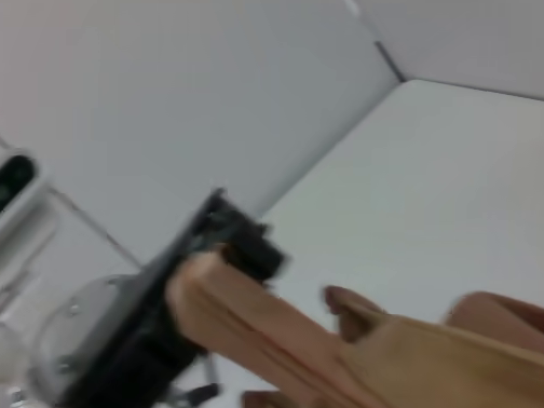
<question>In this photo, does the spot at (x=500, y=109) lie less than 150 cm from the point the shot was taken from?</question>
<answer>yes</answer>
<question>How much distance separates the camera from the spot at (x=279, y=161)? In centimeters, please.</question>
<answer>83.4 cm</answer>
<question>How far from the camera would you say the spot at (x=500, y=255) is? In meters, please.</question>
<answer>0.517 m</answer>
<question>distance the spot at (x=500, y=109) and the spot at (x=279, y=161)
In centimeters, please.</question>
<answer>28.7 cm</answer>
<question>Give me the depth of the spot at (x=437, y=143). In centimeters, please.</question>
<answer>68.5 cm</answer>
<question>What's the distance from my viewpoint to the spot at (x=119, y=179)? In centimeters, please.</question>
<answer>75.8 cm</answer>
